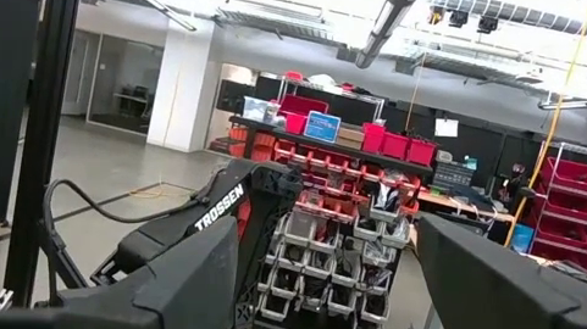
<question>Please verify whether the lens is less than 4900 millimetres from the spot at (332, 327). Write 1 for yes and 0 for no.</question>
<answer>1</answer>
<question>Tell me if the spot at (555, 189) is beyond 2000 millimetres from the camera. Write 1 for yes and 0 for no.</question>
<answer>1</answer>
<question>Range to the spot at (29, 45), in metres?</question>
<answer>Its depth is about 2.856 metres.</answer>
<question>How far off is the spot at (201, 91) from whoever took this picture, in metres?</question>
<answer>Maybe 5.981 metres.</answer>
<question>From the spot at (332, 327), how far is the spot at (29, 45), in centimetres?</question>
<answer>I get 292.9 centimetres.</answer>
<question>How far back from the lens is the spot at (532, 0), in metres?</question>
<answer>Maybe 3.848 metres.</answer>
